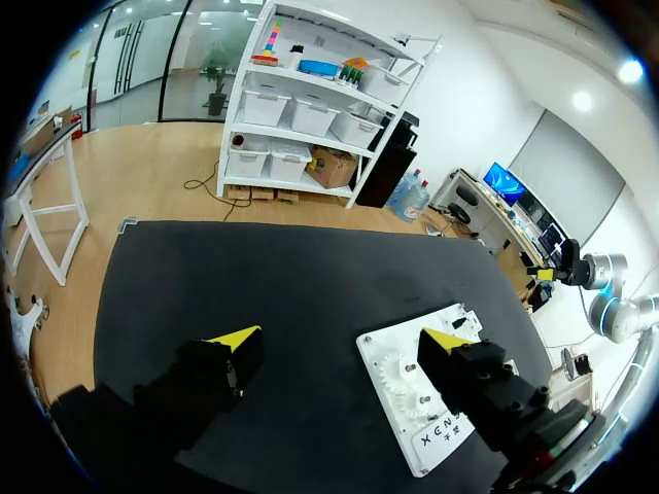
As the crow flies, the surface at (324, 105) to the surface at (218, 196) is 0.93 m.
As the crow flies, the surface at (411, 209) to the surface at (337, 326) is 1.91 m.
As the crow flies, the surface at (427, 134) to the surface at (287, 301) is 2.34 m.
From where the picture was taken, the surface at (186, 248) is about 0.26 m away.
The depth of the surface at (411, 209) is 1.99 m.
Ranking the surface at (218, 196) and the surface at (287, 301) by depth, the farther comes out as the surface at (218, 196).
